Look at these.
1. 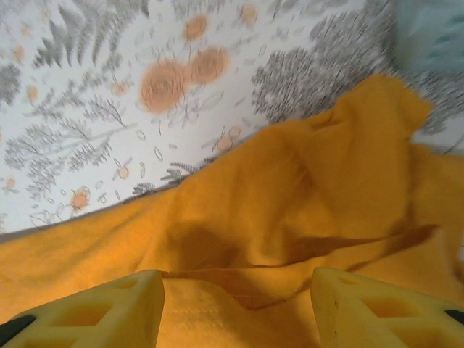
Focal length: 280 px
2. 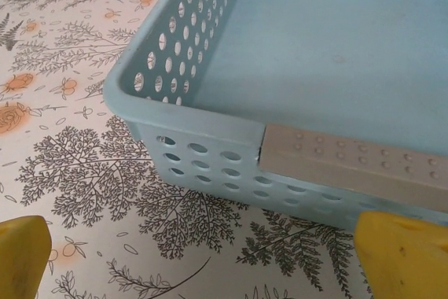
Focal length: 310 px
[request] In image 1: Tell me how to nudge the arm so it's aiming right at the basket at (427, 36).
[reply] 9.2 cm to the right; 7.5 cm up.
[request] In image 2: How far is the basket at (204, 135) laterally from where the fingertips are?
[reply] 0.1 cm to the right.
